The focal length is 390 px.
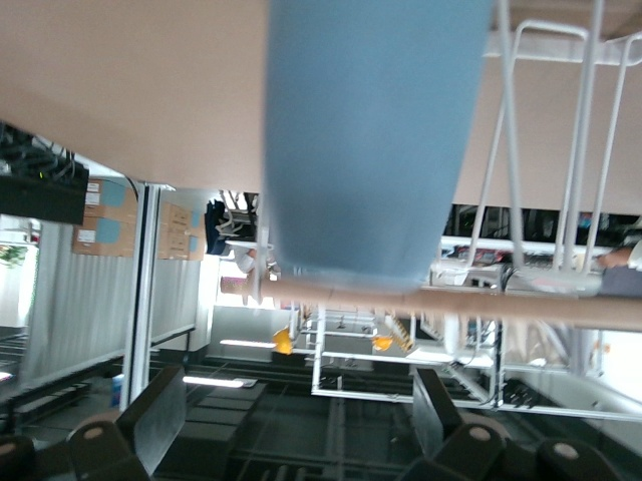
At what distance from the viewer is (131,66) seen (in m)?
0.329

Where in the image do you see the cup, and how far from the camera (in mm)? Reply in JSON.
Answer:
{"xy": [370, 139], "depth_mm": 178}

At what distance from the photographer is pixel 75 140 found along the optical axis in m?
0.565

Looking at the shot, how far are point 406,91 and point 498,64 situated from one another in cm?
15.0

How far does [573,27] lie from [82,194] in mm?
835

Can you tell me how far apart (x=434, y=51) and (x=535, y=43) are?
106 mm

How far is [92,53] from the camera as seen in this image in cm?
31.3

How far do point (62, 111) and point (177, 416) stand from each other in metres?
0.454

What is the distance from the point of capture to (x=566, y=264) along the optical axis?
0.785 feet

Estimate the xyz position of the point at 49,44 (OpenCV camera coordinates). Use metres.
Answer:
(-0.215, -0.157, 0.303)

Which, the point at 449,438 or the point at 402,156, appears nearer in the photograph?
the point at 449,438

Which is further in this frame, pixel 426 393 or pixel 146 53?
pixel 146 53

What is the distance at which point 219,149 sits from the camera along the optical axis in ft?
1.849

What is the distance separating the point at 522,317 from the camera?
0.565 ft

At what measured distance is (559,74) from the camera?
0.967ft

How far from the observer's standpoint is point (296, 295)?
17.3 centimetres

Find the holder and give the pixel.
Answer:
(582,151)

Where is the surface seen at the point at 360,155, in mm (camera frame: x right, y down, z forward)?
(17, -40, 177)

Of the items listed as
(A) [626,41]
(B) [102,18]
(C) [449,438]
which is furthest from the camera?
(B) [102,18]
